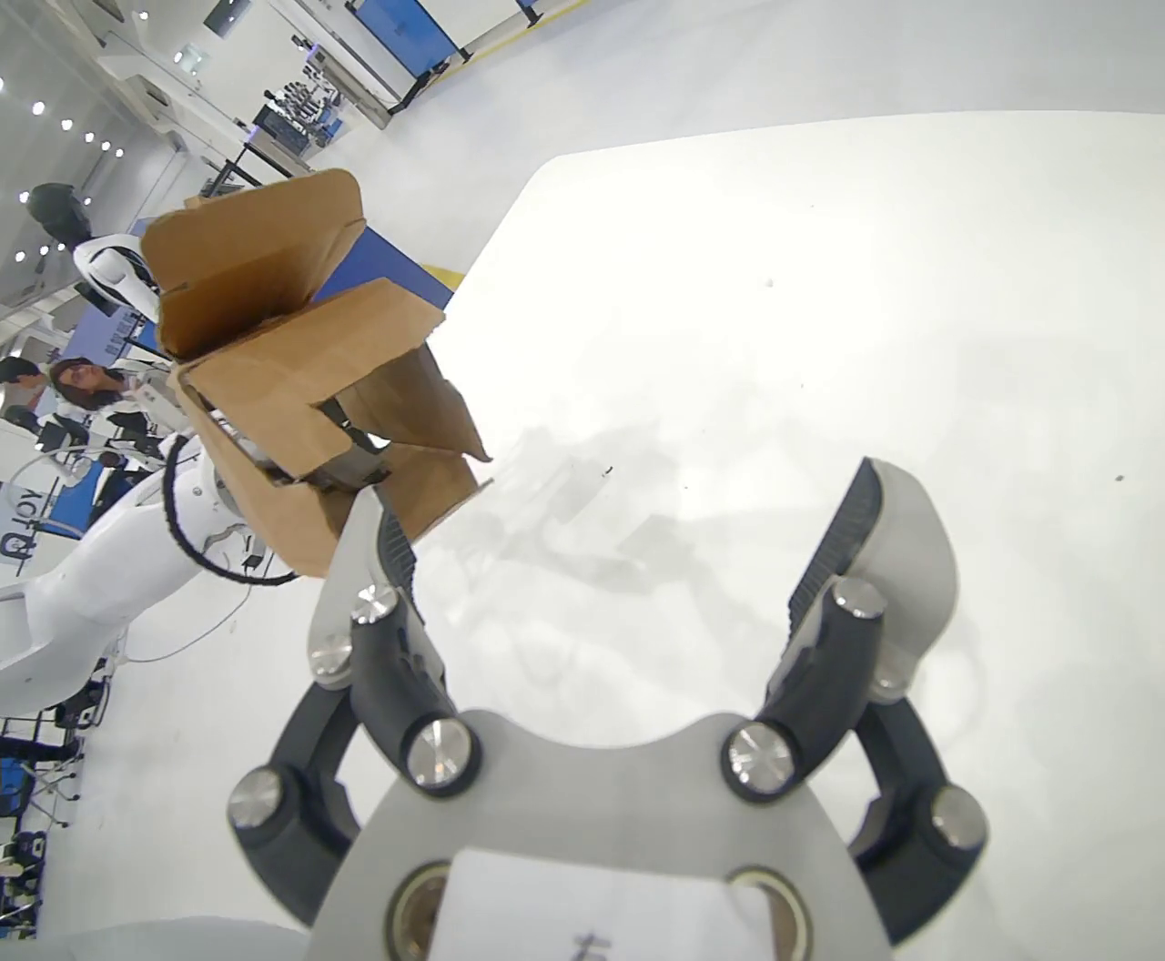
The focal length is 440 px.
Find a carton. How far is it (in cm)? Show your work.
Position in the image: (288, 369)
Edges: (190, 418), (442, 315)
Span in pixels = √((442 - 190)² + (418 - 315)²) = 272 px
Real span ≈ 9.1 cm
Distance from the camera = focal length · real span / span in pixels = 440 · 9.1 / 272 = 14.7 cm
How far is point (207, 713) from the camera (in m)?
2.208
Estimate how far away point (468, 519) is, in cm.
46.5
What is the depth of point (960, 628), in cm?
21.9
